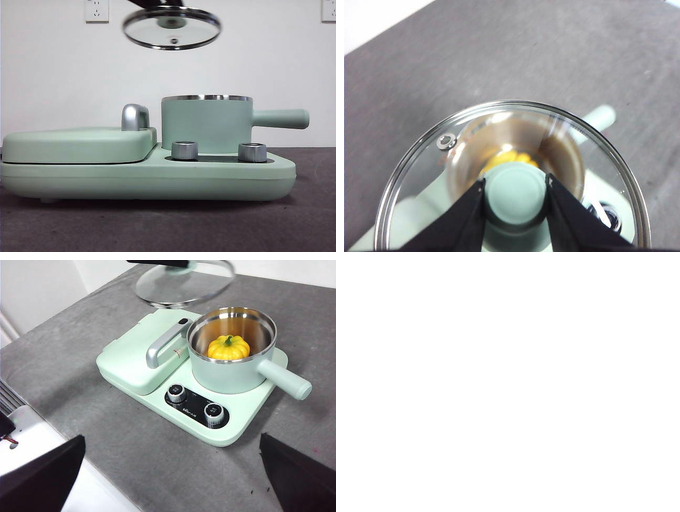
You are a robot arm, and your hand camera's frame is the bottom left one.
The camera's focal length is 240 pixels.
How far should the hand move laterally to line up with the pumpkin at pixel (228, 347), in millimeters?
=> Should be 107 mm to the right.
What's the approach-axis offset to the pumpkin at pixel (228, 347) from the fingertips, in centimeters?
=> 34.0 cm forward.
